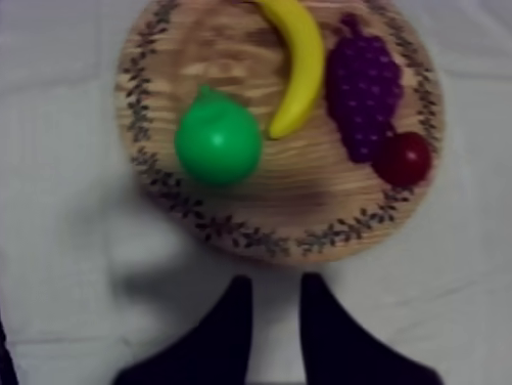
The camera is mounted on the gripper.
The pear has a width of 6 cm.
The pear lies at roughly 26 cm from the camera.
